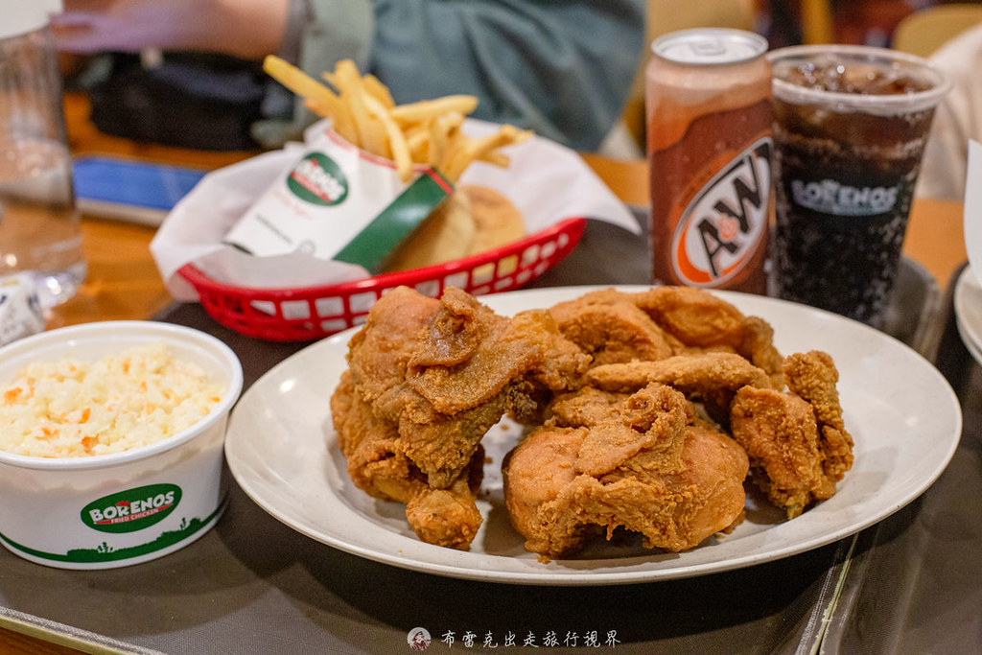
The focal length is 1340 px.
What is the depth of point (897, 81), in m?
0.641
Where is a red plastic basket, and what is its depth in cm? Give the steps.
Location: (363, 294)
Opposite edges: (210, 315), (578, 242)
Span in the image = √((578 - 210)² + (315 - 242)²) = 375 px
Actual span ≈ 18.6 cm
Depth = focal length × actual span / span in the image = 1340 × 18.6 / 375 = 66.5 cm
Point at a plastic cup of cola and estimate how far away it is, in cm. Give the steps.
Location: (847, 171)
Opposite edges: (830, 311), (858, 47)
Span in the image = √((858 - 830)² + (311 - 47)²) = 265 px
Actual span ≈ 12.7 cm
Depth = focal length × actual span / span in the image = 1340 × 12.7 / 265 = 64.2 cm
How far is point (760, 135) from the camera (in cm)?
63.4
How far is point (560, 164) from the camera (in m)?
0.773
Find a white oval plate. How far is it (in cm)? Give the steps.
Location: (378, 528)
Opposite edges: (243, 481), (955, 440)
Span in the image = √((955 - 243)² + (481 - 440)²) = 713 px
Actual span ≈ 28.7 cm
Depth = focal length × actual span / span in the image = 1340 × 28.7 / 713 = 53.9 cm
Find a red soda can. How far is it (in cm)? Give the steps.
Location: (710, 158)
Opposite edges: (708, 29), (712, 288)
Span in the image = √((712 - 708)² + (288 - 29)²) = 259 px
Actual span ≈ 12.3 cm
Depth = focal length × actual span / span in the image = 1340 × 12.3 / 259 = 63.6 cm
